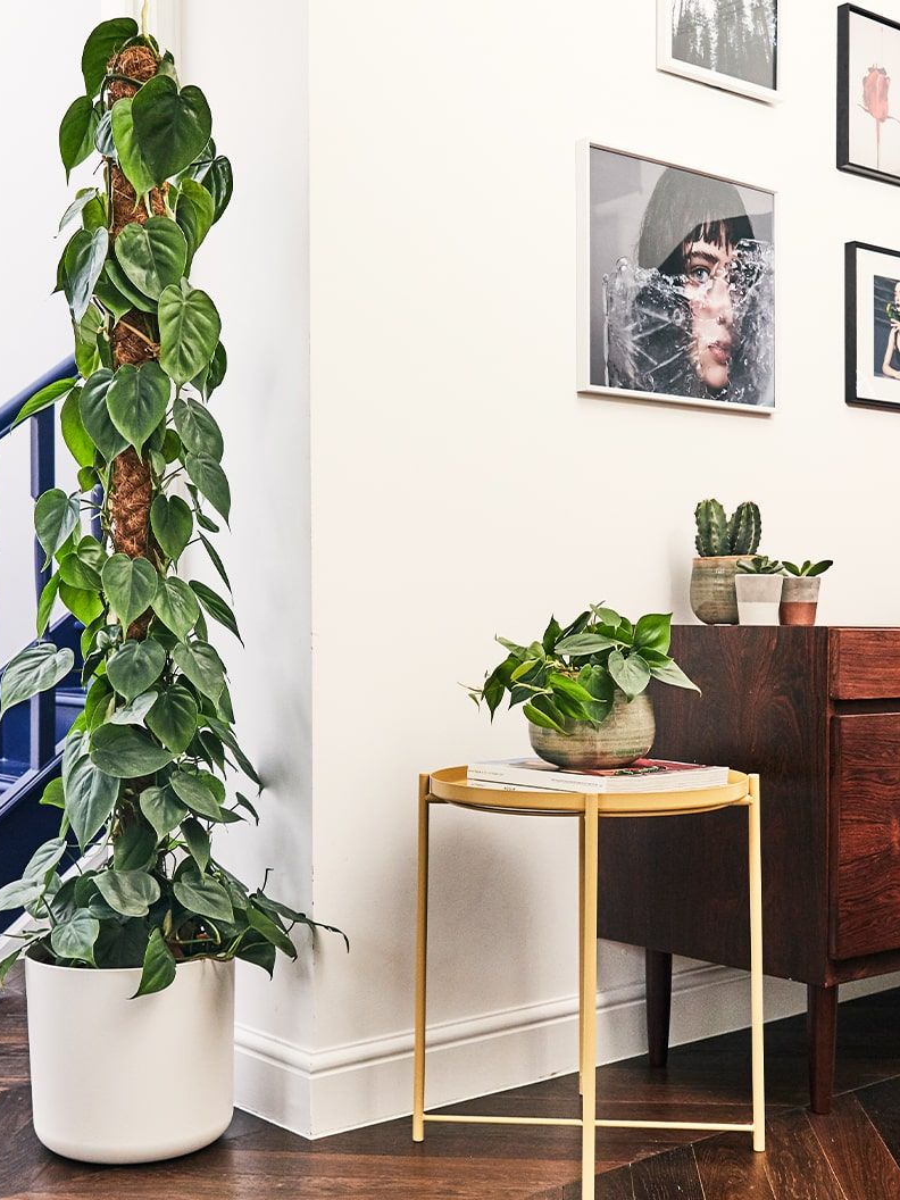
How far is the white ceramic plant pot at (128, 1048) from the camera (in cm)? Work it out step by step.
Opposite edges: (28, 1060), (234, 1060)
True size ≈ 28.1 cm
Apparent size = 234 − 28 = 206 px
Focal length ≈ 1510 px
Depth = focal length × true size ÷ apparent size = 1510 × 28.1 ÷ 206 = 206.0 cm
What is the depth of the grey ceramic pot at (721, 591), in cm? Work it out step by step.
Opposite edges: (721, 556), (721, 624)
True size ≈ 11.6 cm
Apparent size = 624 − 556 = 68 px
Depth = focal length × true size ÷ apparent size = 1510 × 11.6 ÷ 68 = 257.6 cm
